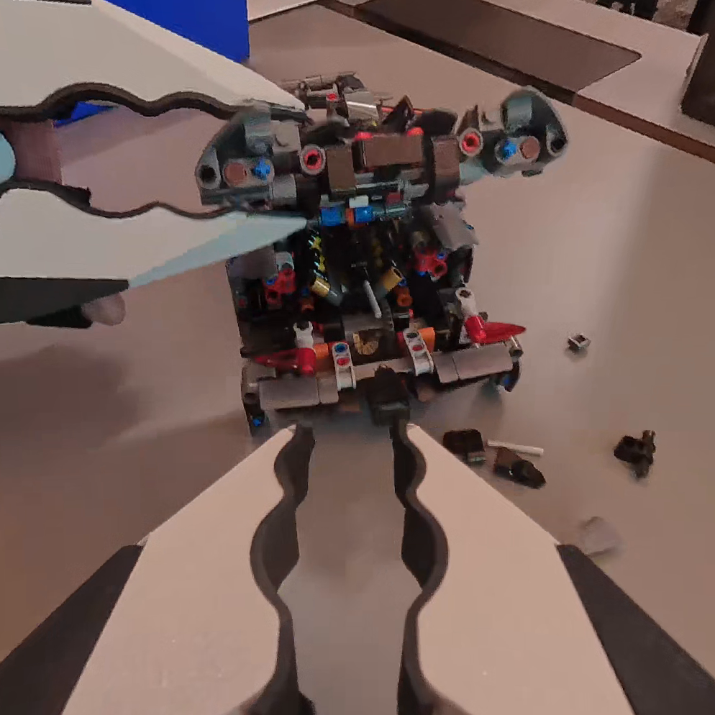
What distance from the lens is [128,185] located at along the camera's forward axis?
0.42 meters

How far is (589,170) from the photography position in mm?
419

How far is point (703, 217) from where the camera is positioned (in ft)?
1.24

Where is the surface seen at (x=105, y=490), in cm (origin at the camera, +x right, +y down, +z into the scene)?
(-10.9, 6.0, 24.0)

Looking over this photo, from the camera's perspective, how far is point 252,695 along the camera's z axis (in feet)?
0.20

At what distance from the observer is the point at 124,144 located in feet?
1.50

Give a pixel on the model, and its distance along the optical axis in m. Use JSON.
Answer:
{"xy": [370, 259], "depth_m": 0.257}

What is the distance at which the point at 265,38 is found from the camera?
0.59 m

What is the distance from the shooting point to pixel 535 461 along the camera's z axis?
0.25 m

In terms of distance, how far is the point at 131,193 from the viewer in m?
0.41
